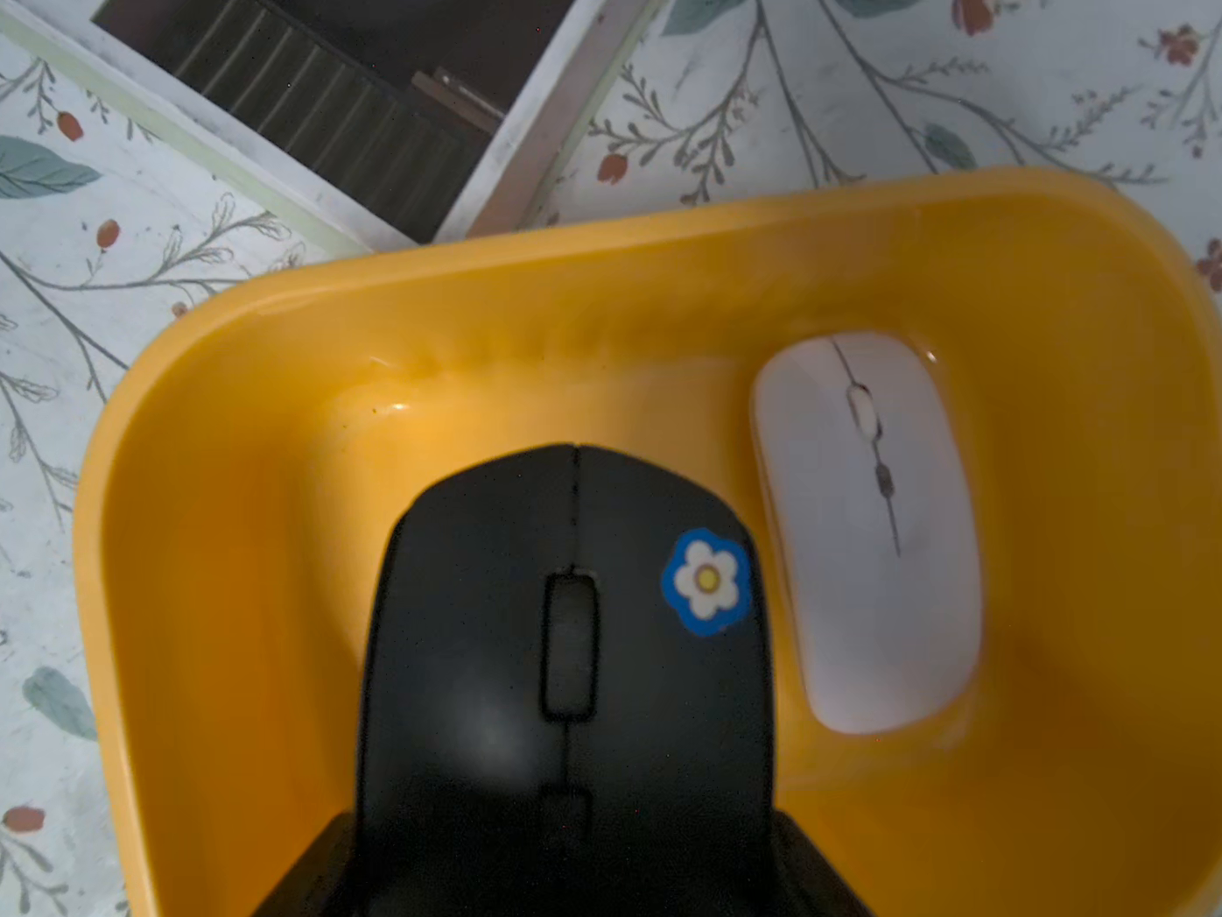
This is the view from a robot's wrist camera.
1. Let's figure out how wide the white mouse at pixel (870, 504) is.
2.2in
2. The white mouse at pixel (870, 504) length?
4.4in
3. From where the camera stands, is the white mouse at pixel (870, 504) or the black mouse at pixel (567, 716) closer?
The black mouse
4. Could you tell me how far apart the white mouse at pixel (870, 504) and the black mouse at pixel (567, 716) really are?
5.1in
